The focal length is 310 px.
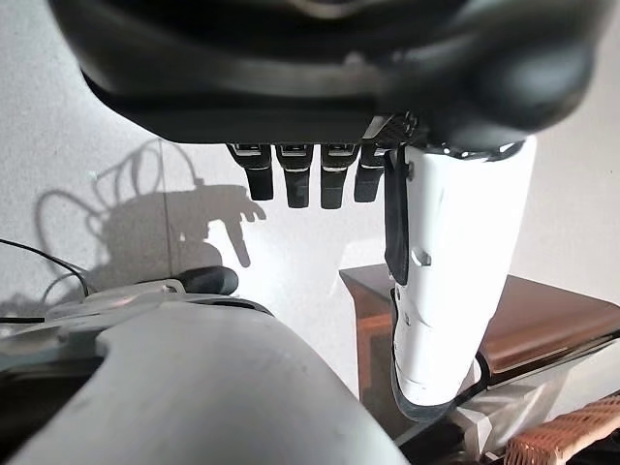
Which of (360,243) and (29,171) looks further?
(360,243)

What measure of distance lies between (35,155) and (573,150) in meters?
1.32

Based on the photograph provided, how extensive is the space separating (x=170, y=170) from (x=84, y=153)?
0.15 m

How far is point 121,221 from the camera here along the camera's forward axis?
62.3 centimetres

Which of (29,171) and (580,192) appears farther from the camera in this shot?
(580,192)

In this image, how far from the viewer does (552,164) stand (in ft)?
2.90

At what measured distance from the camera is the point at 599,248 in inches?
38.44

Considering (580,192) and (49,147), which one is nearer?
(49,147)

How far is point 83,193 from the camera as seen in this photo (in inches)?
23.62

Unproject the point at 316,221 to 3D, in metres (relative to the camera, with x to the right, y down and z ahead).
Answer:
(-0.010, -0.015, 0.760)

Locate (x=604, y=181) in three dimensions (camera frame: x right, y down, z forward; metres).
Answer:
(0.887, -0.143, 0.973)

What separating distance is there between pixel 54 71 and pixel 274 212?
493 mm

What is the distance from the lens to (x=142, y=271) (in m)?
0.64

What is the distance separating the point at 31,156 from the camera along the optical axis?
1.870 ft

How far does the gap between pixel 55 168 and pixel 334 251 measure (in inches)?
23.35

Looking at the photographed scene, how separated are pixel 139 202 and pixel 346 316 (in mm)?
541

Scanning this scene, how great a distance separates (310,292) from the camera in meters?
0.76

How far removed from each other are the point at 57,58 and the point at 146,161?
239mm

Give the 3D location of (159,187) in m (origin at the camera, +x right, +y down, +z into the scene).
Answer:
(-0.332, -0.083, 0.644)

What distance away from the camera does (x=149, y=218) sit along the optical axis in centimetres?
64.1

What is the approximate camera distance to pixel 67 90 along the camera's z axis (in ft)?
1.93
